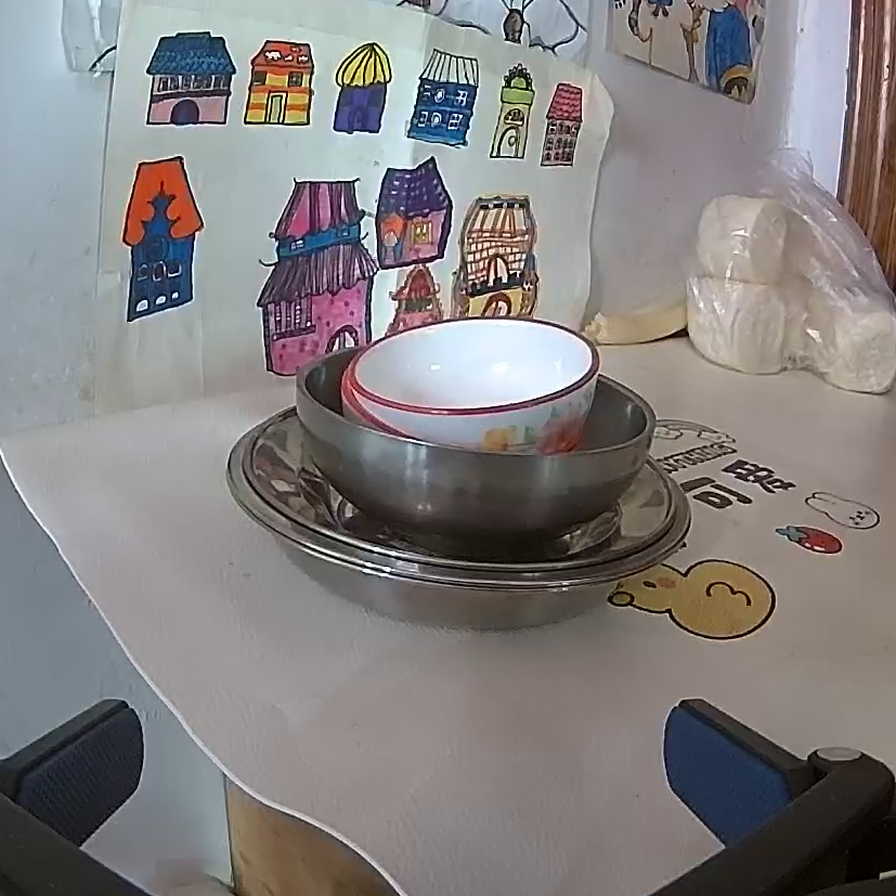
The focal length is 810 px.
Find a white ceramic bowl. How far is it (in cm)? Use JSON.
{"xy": [511, 360], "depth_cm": 28.7}
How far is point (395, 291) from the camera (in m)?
0.478
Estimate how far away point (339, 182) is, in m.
0.426
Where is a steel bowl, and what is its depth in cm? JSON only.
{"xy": [439, 492], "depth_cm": 24.2}
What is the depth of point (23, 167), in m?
0.315
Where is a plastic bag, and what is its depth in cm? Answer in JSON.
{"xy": [782, 286], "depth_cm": 58.3}
